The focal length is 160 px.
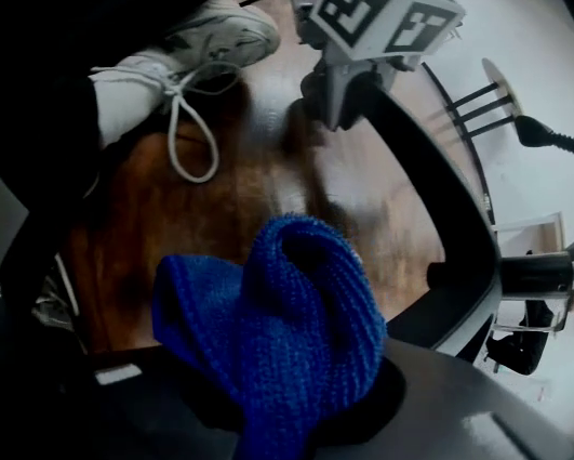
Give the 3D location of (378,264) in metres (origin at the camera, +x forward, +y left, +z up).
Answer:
(0.235, -0.148, -0.055)

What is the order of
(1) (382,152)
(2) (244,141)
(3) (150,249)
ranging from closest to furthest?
(3) (150,249)
(2) (244,141)
(1) (382,152)

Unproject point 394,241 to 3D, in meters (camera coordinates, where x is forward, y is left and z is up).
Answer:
(0.259, -0.193, -0.019)

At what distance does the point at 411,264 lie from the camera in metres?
0.271

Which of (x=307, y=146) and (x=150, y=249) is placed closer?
(x=150, y=249)

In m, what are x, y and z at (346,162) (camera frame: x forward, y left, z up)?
(0.246, -0.095, 0.110)

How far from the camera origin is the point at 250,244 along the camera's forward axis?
0.564 ft

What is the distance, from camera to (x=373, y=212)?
0.250 meters

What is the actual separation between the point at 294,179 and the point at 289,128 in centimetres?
8.3

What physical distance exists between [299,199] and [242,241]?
87mm

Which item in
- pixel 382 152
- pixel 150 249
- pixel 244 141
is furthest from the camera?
pixel 382 152

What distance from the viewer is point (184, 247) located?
0.147 meters

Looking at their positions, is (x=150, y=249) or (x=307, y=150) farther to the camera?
(x=307, y=150)

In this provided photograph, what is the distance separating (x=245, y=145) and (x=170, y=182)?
0.317 feet

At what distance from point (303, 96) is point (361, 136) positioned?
0.431 feet

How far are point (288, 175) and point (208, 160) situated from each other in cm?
9.6

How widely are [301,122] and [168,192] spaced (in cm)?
20.4

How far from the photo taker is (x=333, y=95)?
14.8cm

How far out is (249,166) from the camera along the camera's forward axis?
18.5 cm

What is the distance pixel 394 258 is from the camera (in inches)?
9.93

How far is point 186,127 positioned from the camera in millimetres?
163

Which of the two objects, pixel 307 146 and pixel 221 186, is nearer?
pixel 221 186

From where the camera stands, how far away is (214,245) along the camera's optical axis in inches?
6.23
